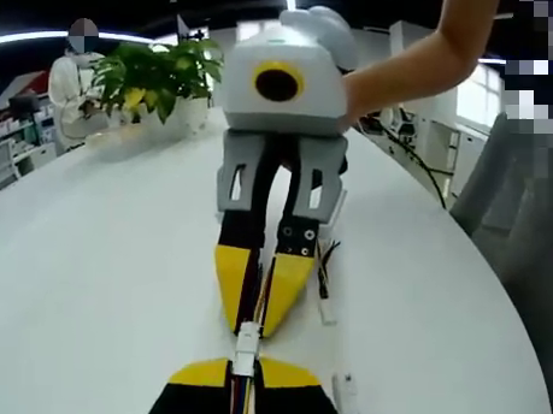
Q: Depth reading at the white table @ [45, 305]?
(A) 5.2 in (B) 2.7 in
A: A
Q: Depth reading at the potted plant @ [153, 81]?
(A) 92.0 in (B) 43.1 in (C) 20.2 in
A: C
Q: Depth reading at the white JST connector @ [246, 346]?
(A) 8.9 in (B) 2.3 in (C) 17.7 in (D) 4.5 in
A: D
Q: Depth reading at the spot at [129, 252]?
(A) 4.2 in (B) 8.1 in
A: B
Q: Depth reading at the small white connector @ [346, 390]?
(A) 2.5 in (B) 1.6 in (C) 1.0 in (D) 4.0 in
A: D
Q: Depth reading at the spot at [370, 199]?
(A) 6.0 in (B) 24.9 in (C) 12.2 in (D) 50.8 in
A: C
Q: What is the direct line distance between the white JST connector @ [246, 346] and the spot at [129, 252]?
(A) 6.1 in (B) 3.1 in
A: A
